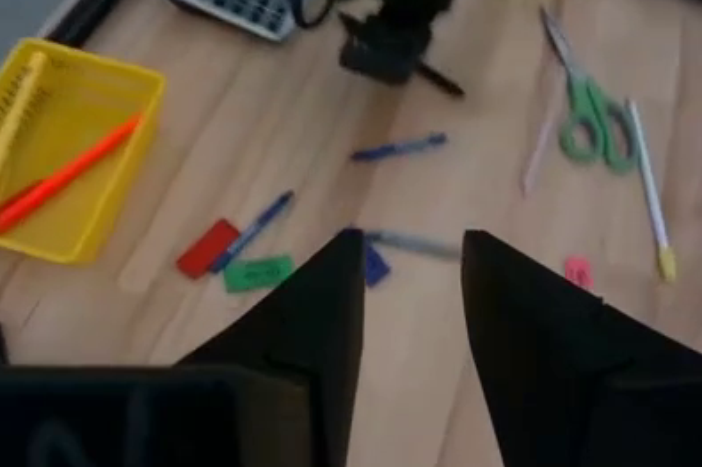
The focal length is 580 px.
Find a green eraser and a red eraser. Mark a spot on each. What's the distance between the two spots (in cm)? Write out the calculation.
Green eraser: pixel (249, 274), depth: about 41.9 cm
Red eraser: pixel (194, 261), depth: about 41.6 cm
Gap across the image: about 4.1 cm
Depth gap = 41.9 - 41.6 = 0.3 cm
Distance = sqrt(gap across the image^2 + depth gap^2) = sqrt(4.1^2 + 0.3^2) = 4.1 cm
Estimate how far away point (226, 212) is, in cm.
44.4
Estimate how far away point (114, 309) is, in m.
0.397
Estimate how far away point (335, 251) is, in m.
0.095
